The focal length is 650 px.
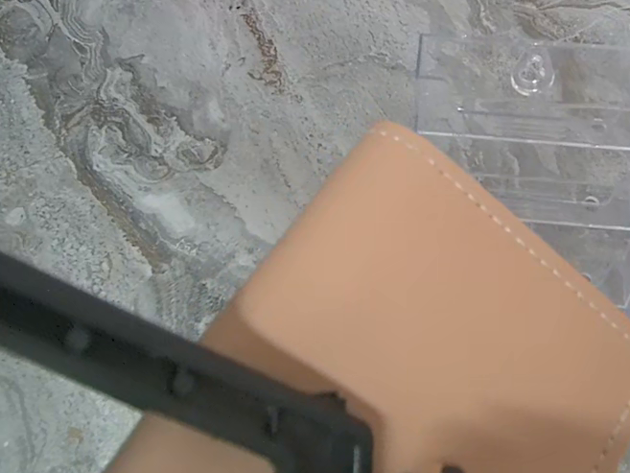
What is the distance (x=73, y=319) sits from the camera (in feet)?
0.266

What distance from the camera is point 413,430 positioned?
0.333ft

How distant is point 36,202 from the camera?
38.0cm

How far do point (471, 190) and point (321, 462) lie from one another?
0.048 meters

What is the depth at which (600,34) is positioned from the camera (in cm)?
37.6

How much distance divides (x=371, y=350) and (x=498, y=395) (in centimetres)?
2.2

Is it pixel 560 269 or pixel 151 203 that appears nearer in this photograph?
pixel 560 269

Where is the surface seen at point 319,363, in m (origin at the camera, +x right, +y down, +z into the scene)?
(0.002, 0.017, 0.102)

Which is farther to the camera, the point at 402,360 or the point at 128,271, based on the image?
the point at 128,271

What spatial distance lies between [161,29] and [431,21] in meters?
0.176

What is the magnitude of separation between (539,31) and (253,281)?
34.2cm

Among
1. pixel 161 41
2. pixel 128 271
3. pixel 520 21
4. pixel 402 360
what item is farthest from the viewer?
pixel 161 41

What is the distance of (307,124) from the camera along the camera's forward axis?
1.241 ft

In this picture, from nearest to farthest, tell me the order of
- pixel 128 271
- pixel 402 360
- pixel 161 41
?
pixel 402 360 → pixel 128 271 → pixel 161 41

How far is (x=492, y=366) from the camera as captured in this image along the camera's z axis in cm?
10.6

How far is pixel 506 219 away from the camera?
0.365 ft

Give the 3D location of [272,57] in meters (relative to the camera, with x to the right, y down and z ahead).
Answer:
(-0.025, -0.107, 0.406)

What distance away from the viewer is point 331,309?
10.4cm

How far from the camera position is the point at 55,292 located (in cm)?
7.9

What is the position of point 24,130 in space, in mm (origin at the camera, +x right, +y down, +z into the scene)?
(-164, -61, 406)

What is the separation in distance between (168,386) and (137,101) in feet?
1.115

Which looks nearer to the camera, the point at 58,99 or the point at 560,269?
the point at 560,269

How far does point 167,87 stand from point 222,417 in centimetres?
34.2
